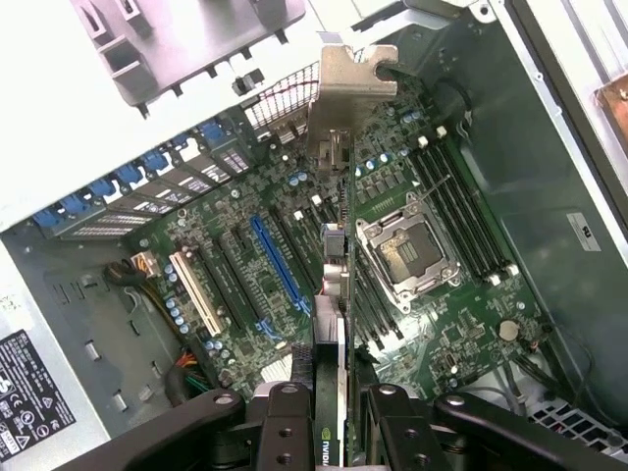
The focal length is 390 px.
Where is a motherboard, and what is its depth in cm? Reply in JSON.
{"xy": [447, 309], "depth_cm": 37.5}
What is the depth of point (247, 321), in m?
0.37
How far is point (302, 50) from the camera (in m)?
0.22
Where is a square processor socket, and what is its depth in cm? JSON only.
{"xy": [413, 260], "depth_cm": 37.3}
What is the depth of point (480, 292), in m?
0.38
